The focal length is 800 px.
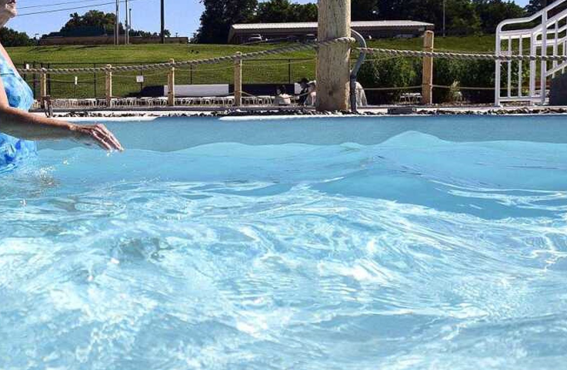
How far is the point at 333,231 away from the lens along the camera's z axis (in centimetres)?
286

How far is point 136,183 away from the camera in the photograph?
438 centimetres

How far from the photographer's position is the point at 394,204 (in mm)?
3614

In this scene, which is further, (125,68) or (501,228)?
(125,68)

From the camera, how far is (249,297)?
7.04 feet

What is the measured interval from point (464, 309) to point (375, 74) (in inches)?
930

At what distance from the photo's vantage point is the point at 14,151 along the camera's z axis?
3.21 m

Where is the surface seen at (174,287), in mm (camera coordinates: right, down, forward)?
(-298, 280, 2166)

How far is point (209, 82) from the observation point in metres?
44.3

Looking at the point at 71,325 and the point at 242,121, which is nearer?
the point at 71,325

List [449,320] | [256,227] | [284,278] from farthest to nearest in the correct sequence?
[256,227], [284,278], [449,320]

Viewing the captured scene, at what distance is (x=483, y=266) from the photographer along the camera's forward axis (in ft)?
8.42

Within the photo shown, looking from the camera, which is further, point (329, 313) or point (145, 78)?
point (145, 78)

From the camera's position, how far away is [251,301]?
2109 millimetres

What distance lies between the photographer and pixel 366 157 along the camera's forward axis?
524 cm

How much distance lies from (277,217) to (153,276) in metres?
0.98

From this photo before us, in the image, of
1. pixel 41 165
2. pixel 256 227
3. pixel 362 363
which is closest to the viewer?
pixel 362 363

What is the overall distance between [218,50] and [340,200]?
2138 inches

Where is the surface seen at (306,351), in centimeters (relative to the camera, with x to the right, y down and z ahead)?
(5, 36, 175)

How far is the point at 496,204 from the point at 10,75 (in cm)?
225

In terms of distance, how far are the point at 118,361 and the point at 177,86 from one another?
26.9 metres

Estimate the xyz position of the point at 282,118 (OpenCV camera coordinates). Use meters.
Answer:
(-0.02, -0.46, 5.75)

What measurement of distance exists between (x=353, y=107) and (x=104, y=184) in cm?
305
